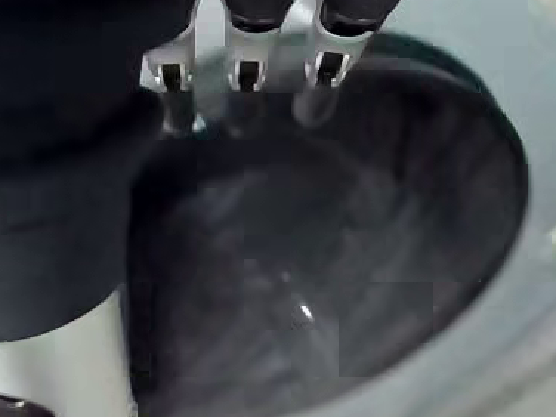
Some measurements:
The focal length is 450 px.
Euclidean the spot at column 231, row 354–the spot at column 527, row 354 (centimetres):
42.4
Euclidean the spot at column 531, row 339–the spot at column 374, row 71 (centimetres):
49.9
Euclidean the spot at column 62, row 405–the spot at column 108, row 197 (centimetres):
3.6
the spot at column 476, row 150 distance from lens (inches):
12.6
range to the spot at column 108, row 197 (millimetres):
63
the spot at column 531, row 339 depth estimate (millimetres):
609
